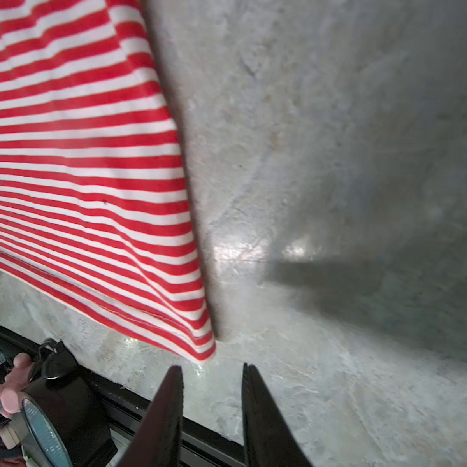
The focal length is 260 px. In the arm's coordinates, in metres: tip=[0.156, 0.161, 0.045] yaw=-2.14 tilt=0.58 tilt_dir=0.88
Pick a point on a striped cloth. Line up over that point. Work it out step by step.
Striped cloth: pixel (23, 90)
Where the gripper would land: (252, 313)
Gap right in the picture ≈ -0.142 m
Gap up in the picture ≈ 0.094 m
Picture right, in the arm's axes = (cos(yaw), sin(yaw)) = (cos(-2.14), sin(-2.14)) = (-0.539, -0.842)
Picture up, in the arm's axes = (-sin(yaw), cos(yaw)) = (0.842, -0.539)
Move = gap right × picture right + gap up × picture up = -0.142 × (-0.539, -0.842) + 0.094 × (0.842, -0.539) = (0.156, 0.069) m
Target = tip + move = (0.156, 0.161) + (0.156, 0.069) = (0.312, 0.230) m
Length of the move = √(0.156² + 0.069²) = 0.171 m
Lined up to begin with (within 0.02 m)? 0.171 ≥ 0.02, so no
